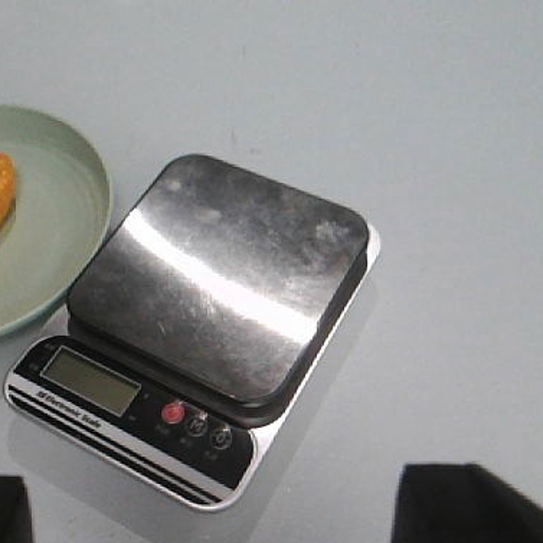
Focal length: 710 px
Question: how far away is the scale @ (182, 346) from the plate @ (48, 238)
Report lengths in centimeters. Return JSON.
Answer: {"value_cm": 14.0}

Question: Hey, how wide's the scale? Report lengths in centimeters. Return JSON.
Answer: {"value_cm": 14.1}

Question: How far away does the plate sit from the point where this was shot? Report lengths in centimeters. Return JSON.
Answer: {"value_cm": 46.1}

